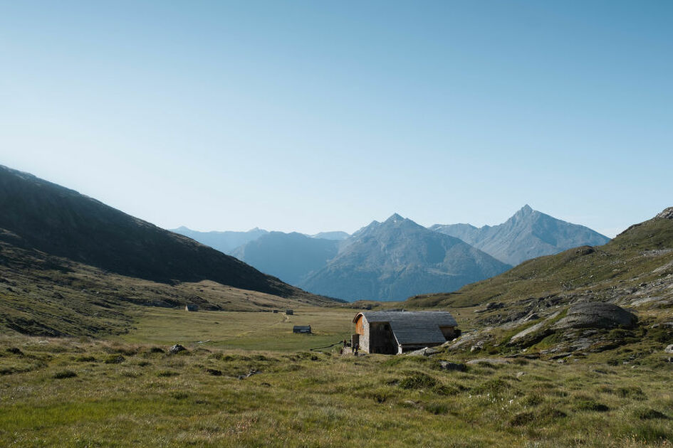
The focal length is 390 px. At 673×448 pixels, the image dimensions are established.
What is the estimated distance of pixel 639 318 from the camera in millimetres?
44969

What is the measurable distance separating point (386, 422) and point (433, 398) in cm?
569

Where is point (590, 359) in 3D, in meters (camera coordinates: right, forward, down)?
(23.57, 36.69, 12.61)

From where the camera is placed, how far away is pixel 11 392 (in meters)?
20.1

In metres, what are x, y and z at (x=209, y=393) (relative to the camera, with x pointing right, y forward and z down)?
(-7.35, 22.75, 9.79)

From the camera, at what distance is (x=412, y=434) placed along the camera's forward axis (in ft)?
52.2

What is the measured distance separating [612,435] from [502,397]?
6.38m

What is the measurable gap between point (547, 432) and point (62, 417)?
66.3 ft

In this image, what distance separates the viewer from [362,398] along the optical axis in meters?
23.5

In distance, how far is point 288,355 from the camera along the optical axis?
43281 millimetres

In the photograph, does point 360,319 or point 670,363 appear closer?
point 670,363

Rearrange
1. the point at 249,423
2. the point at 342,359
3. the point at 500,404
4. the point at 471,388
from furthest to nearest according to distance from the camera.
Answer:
the point at 342,359, the point at 471,388, the point at 500,404, the point at 249,423

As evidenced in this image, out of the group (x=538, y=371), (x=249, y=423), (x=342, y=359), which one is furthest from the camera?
(x=342, y=359)

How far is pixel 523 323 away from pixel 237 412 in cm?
4888

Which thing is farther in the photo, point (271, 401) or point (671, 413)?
point (271, 401)

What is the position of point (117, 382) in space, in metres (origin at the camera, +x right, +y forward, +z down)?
(-13.72, 24.69, 9.96)

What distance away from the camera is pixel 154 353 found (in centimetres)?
3903

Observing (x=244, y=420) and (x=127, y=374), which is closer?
(x=244, y=420)

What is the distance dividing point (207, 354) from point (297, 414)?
2545 centimetres

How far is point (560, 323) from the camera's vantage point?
47156 millimetres

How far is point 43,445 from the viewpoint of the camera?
13.2 meters

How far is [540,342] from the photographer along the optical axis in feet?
151

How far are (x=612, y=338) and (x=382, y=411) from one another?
33005 mm
